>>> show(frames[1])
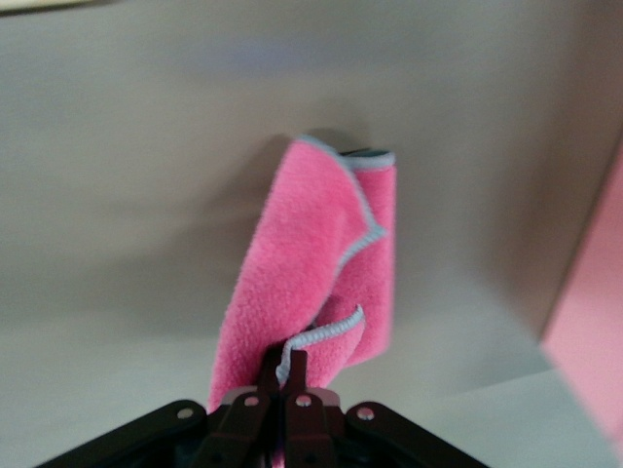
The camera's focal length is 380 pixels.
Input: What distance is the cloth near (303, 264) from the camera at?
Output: ~15.8 centimeters
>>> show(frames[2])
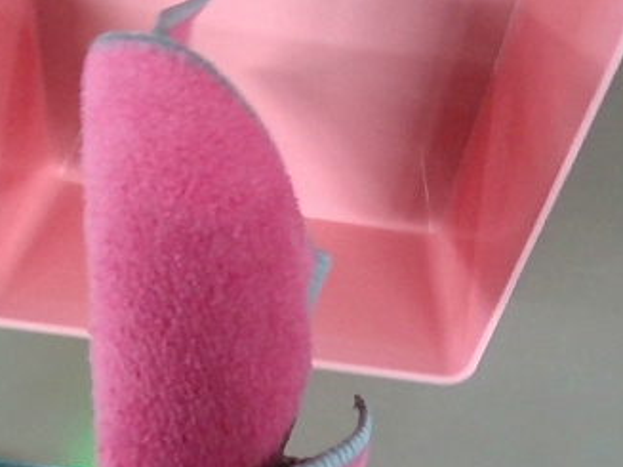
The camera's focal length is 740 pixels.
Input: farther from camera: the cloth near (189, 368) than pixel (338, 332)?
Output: no
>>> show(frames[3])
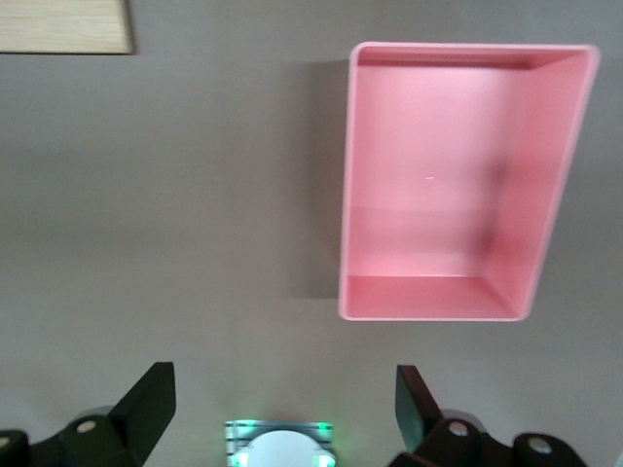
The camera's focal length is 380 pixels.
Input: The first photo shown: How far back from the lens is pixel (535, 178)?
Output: ~23.4 centimeters
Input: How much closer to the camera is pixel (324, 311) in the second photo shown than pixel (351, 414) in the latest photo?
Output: 30.7 centimeters
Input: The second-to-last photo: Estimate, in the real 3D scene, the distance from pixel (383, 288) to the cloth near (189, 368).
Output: ~24.9 centimeters
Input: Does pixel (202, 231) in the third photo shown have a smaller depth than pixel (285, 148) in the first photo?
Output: no
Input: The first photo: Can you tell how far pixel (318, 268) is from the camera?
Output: ~16.0 centimeters
